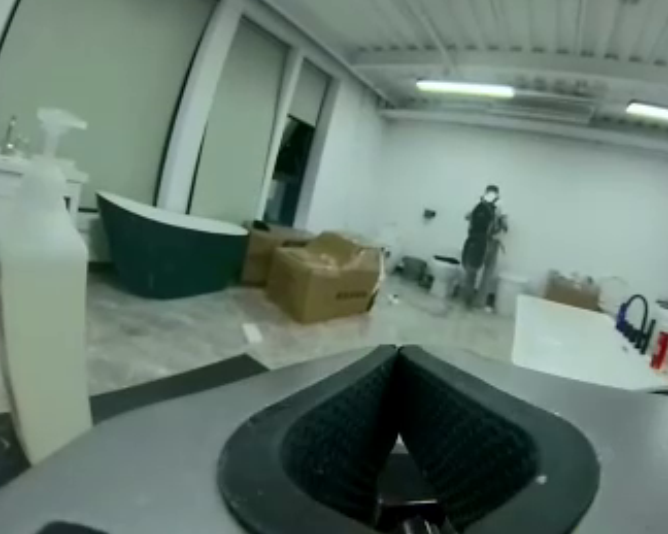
Query: pixel (x=592, y=299) vs pixel (x=368, y=153), which is further away
Result: Pixel (x=368, y=153) is deeper.
Query: Tell me which of pixel (x=557, y=128) and pixel (x=240, y=310) is more distant from the lens.
Result: My answer is pixel (x=557, y=128).
Query: What's the z-distance of pixel (x=631, y=56) from the camera in feet? Round it.
Result: Estimated at 5 feet.
Query: How far does pixel (x=337, y=316) lie from the point of view of this shot in feet? Round it.
Result: Roughly 9 feet from the viewpoint.
Query: Guess how far pixel (x=650, y=306) is from the lens. Measure in feet. Round it.
Result: About 9 feet from the camera.
